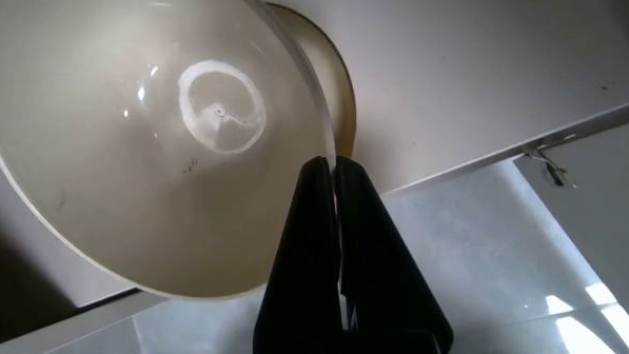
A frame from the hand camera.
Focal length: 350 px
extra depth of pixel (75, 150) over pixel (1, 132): 0.026 metres
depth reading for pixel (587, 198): 0.301 metres
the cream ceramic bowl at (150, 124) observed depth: 0.200 metres
